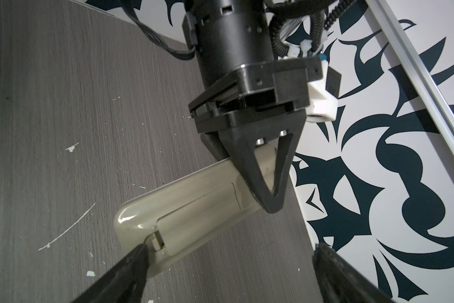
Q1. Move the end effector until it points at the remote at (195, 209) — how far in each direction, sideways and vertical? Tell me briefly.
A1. About 24 mm to the left and 5 mm up.

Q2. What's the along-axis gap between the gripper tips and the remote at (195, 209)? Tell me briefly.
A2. 26 mm more.

